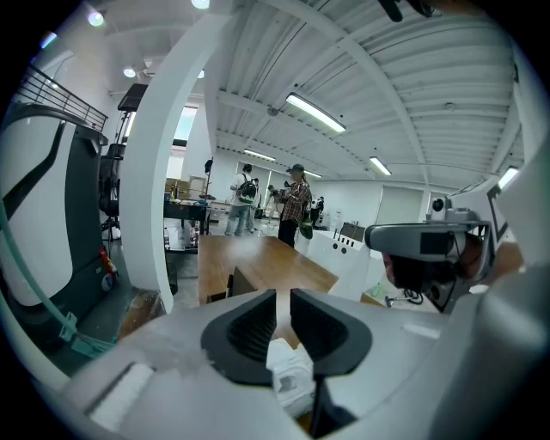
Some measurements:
Give me the depth of point x=322, y=120.
A: 4 ft
B: 6 ft
C: 2 ft
B

What is the depth separation between point x=281, y=110 and point x=357, y=232, the farther of the two?
A: 4 ft
B: 7 ft
B

Which object, point x=368, y=186 or point x=323, y=245, has more distance to the camera?
A: point x=323, y=245
B: point x=368, y=186
B

please estimate depth for point x=331, y=125
A: 6 ft
B: 12 ft
A

